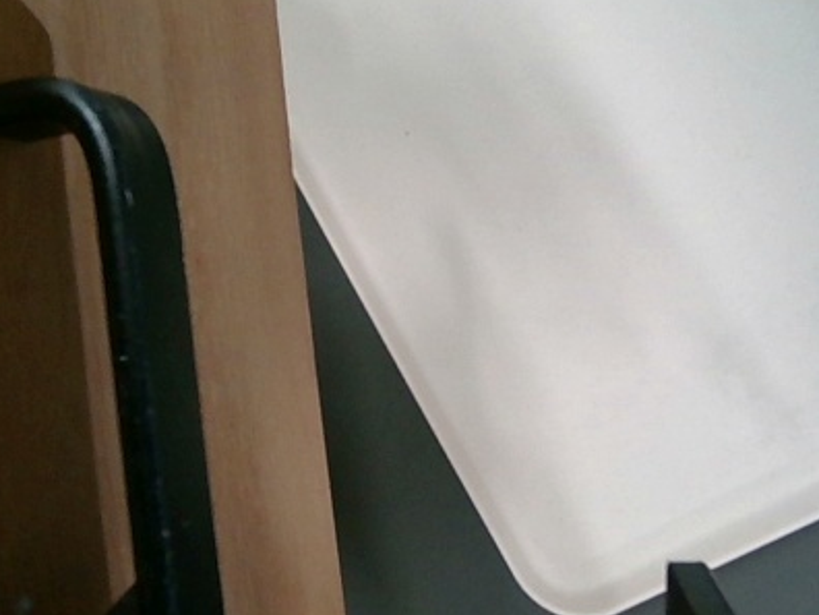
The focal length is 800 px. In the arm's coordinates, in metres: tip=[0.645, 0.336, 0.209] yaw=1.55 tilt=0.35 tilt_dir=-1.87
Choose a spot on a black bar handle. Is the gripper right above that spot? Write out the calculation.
Black bar handle: pixel (180, 597)
Going straight down, the gripper lands at: (618, 400)
Gap right in the picture ≈ -0.023 m
Gap up in the picture ≈ 0.010 m, after correcting for the viewing angle (in raw pixels, the point is below the landing spot)
Picture right, in the arm's axes = (cos(yaw), sin(yaw)) = (cos(1.55), sin(1.55)) = (0.021, 1.000)
Picture up, in the arm's axes = (-sin(yaw), cos(yaw)) = (-1.000, 0.021)
Move = gap right * picture right + gap up * picture up = -0.023 * (0.021, 1.000) + 0.010 * (-1.000, 0.021) = (-0.010, -0.023) m
Goal = tip + move = (0.645, 0.336) + (-0.010, -0.023) = (0.635, 0.313) m
Length of the move = sqrt((-0.010)^2 + (-0.023)^2) = 0.025 m
Lined up (within 0.02 m)? 0.025 >= 0.02, so no
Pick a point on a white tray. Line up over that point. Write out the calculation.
White tray: pixel (704, 261)
Going straight down, the gripper lands at: (618, 400)
Gap right in the picture ≈ 0.038 m
Gap up in the picture ≈ 0.062 m
Picture right, in the arm's axes = (cos(yaw), sin(yaw)) = (cos(1.55), sin(1.55)) = (0.021, 1.000)
Picture up, in the arm's axes = (-sin(yaw), cos(yaw)) = (-1.000, 0.021)
Move = gap right * picture right + gap up * picture up = 0.038 * (0.021, 1.000) + 0.062 * (-1.000, 0.021) = (-0.061, 0.039) m
Goal = tip + move = (0.645, 0.336) + (-0.061, 0.039) = (0.584, 0.375) m
Length of the move = sqrt((-0.061)^2 + 0.039^2) = 0.072 m
Lined up before the move (within 0.02 m)? 0.072 >= 0.02, so no
